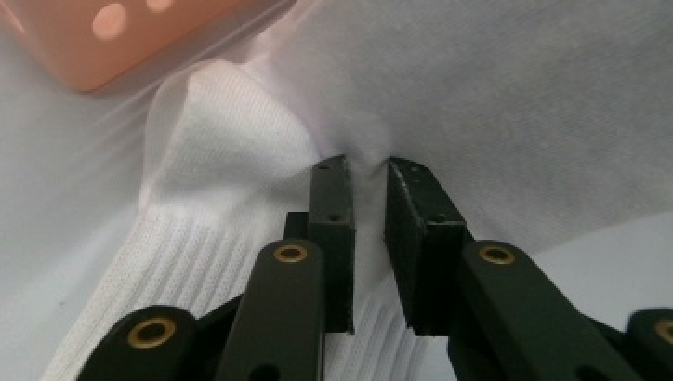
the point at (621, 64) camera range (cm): 7
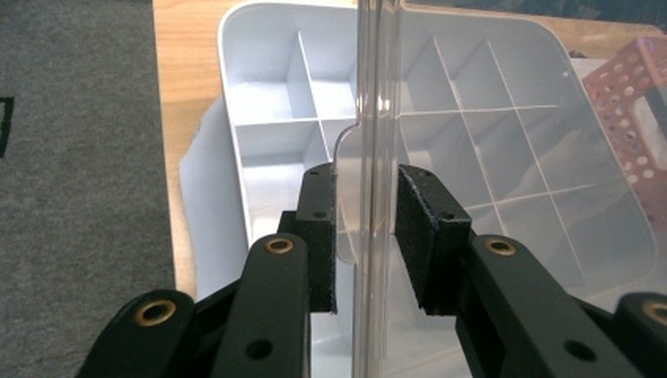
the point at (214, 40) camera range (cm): 32
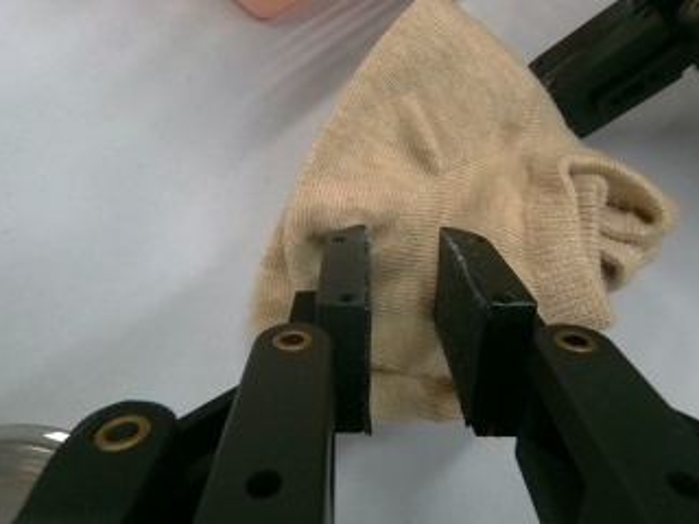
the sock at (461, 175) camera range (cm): 10
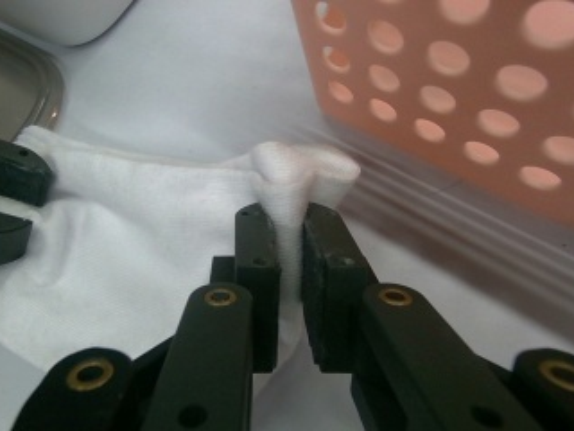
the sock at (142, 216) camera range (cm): 13
